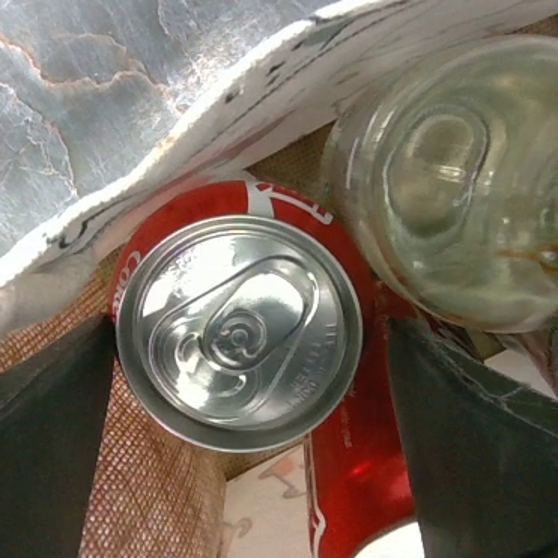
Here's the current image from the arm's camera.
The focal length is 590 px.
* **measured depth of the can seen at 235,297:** 13.1 cm
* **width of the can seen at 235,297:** 5.9 cm
